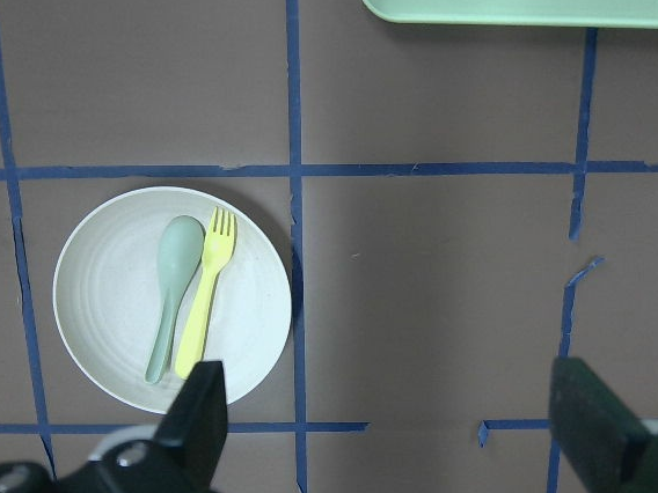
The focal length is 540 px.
[INFO] estimated depth of the spot at pixel column 623, row 127: 0.44 m
[INFO] lens-to-spot at pixel column 393, row 184 distance: 0.45 m
[INFO] direct distance the spot at pixel column 393, row 184–the spot at pixel column 306, row 347: 0.16 m
[INFO] depth reading for the spot at pixel column 643, row 319: 0.47 m
[INFO] estimated depth of the spot at pixel column 267, row 133: 0.45 m
[INFO] the spot at pixel column 306, row 347 camera depth: 0.49 m
[INFO] depth to the spot at pixel column 480, row 271: 0.47 m
[INFO] the spot at pixel column 546, row 426 observed depth: 0.50 m
